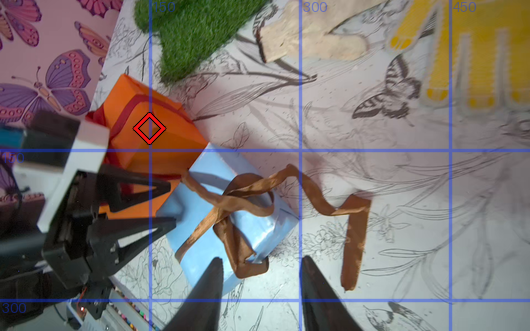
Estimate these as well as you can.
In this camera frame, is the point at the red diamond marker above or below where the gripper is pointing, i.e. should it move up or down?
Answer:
up
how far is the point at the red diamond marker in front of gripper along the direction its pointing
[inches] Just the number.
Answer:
6.9
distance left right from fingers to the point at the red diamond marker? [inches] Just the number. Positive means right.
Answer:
-5.8
